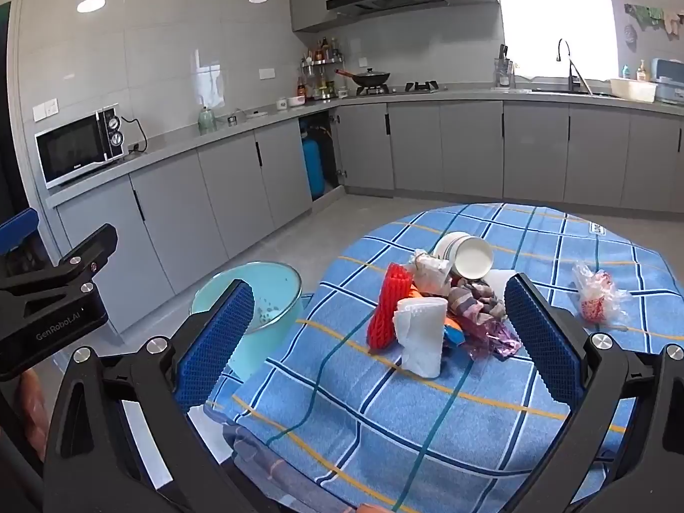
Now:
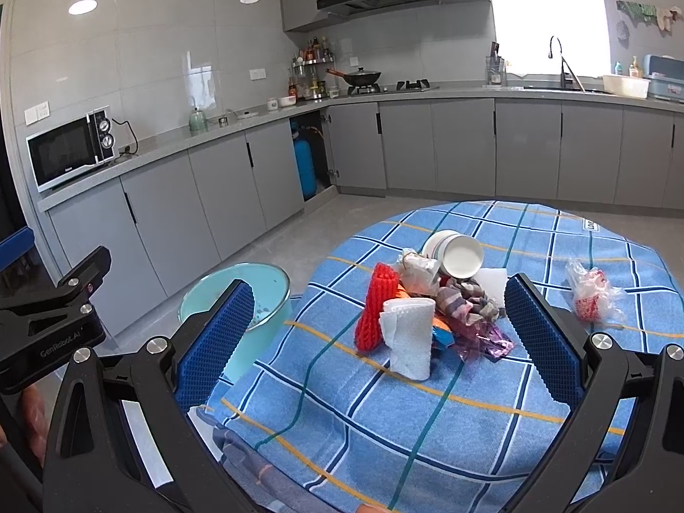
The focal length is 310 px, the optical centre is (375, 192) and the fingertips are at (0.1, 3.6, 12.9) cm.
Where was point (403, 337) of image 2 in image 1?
[415, 335]
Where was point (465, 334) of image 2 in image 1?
[475, 333]
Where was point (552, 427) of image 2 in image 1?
[557, 425]
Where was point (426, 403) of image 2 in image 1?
[436, 400]
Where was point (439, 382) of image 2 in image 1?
[449, 379]
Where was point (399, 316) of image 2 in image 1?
[413, 315]
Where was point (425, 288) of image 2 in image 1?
[437, 287]
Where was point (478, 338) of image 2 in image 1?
[488, 337]
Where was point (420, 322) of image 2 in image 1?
[432, 321]
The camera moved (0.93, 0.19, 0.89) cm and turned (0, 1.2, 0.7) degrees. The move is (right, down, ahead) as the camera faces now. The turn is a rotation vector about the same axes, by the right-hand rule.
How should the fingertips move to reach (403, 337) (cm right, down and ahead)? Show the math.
Match in image 1: (415, 335)
Lens distortion: small
Corrected for the turn = (415, 335) rotated by (0, -1.2, -0.7) degrees = (410, 334)
Disparity in x = 410 − 403 = 7 px, too small to triangulate
Depth ≈ 27.7 cm
Right of the camera ≈ 2.7 cm
Down from the camera ≈ 14.1 cm
From the fingertips = (right, down, depth) − fingertips = (2.7, 14.1, 27.7) − (0.1, 3.6, 12.9) = (2.6, 10.5, 14.8) cm
Between the fingers? no
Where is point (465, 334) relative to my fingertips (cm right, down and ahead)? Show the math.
Match in image 1: (475, 333)
Lens distortion: too large to triangulate
Depth ≈ 29.3 cm
Right of the camera ≈ 9.5 cm
Down from the camera ≈ 15.1 cm
From the fingertips = (right, down, depth) − fingertips = (9.5, 15.1, 29.3) − (0.1, 3.6, 12.9) = (9.4, 11.5, 16.4) cm
Between the fingers? no
